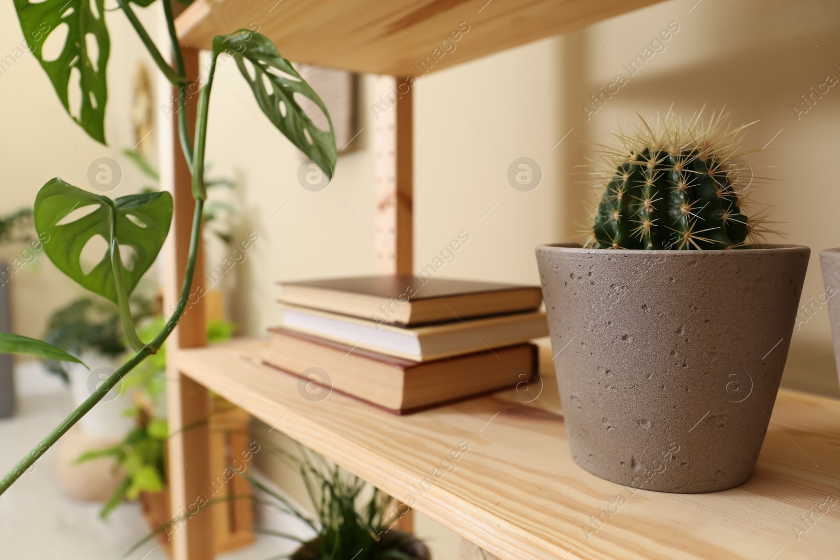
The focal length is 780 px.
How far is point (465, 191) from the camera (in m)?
0.782
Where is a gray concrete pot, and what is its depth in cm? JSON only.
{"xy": [670, 358], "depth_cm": 38.3}
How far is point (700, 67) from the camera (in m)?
0.562
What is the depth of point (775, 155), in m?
0.521
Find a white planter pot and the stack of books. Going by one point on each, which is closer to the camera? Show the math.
White planter pot: pixel (105, 407), depth ≈ 149.4 cm
Stack of books: pixel (409, 338), depth ≈ 51.7 cm
Compare the depths: 51.7 < 149.4
Closer to the camera: stack of books
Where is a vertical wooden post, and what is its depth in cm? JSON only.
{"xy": [394, 190], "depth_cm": 73.9}
